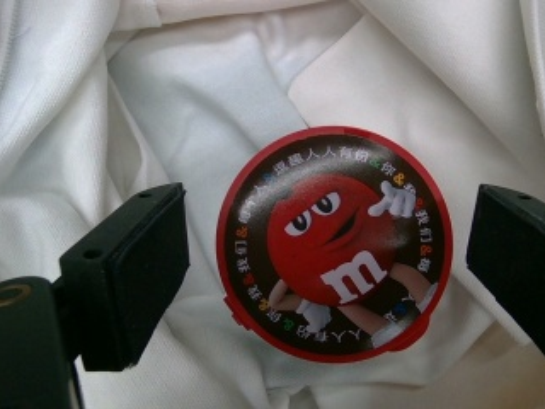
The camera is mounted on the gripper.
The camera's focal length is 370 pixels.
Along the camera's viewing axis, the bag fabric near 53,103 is 14.0 centimetres out.
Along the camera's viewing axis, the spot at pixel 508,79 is 13.5 centimetres out.
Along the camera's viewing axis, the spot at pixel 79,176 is 14.8 centimetres out.
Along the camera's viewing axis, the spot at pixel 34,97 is 13.9 centimetres out.
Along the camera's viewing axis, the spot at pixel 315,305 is 9.6 centimetres out.
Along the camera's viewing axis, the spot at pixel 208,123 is 18.8 centimetres out.
